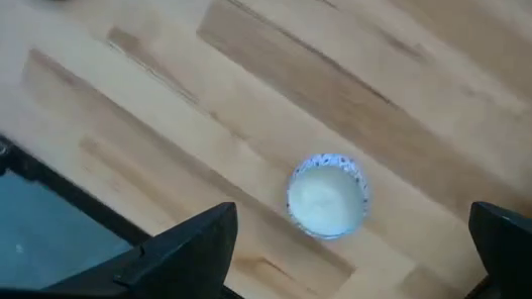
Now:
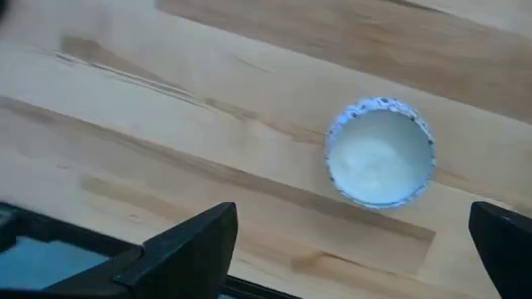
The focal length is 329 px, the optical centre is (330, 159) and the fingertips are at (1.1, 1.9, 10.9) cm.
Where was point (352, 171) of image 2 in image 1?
[305, 203]
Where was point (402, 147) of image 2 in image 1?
[344, 197]
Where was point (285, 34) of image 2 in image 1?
[287, 87]
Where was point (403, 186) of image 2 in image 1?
[338, 225]
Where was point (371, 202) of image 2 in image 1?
[312, 230]
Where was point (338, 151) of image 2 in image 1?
[298, 186]
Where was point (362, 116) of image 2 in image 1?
[322, 167]
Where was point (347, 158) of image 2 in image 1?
[303, 192]
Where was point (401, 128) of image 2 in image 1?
[346, 184]
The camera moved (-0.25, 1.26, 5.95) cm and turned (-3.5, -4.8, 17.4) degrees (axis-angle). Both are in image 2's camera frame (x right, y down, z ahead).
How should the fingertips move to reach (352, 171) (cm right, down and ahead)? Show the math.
In image 1: (305, 203)
Lens distortion: small, but the parallax is too slight for a reliable depth
Estimated depth: about 18.7 cm
Right of the camera = (x - centre x) * depth / focal length = (352 - 330) * 18.7 / 329 = 1.3 cm
Down from the camera = (y - centre y) * depth / focal length = (171 - 159) * 18.7 / 329 = 0.7 cm
From the fingertips = (right, down, depth) - fingertips = (1.3, 0.7, 18.7) - (1.1, 1.9, 10.9) = (0.2, -1.2, 7.8) cm
Between the fingers? no
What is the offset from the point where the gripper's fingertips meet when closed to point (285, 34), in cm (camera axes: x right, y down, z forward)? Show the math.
In image 1: (287, 87)
Lens distortion: small
Corrected for the turn = (287, 87) rotated by (3.5, 4.8, -17.4) degrees = (291, 79)
Shift in y = 79 - 34 = 45 px
Pixels from centre = 79 - 159 = -80 px
Depth = (focal length * move down - pixels from centre * move ahead) / shift = (329 * 1.26 - (-80) * 5.95) / 45 = (414.54 - (-476)) / 45 = 890.54 / 45 = 19.8 cm
Right of the camera = (x - centre x) * depth / focal length = (285 - 330) * 19.8 / 329 = -2.7 cm
Down from the camera = (y - centre y) * depth / focal length = (34 - 159) * 19.8 / 329 = -7.5 cm
From the fingertips = (right, down, depth) - fingertips = (-2.7, -7.5, 19.8) - (1.1, 1.9, 10.9) = (-3.8, -9.4, 8.9) cm
Between the fingers? no
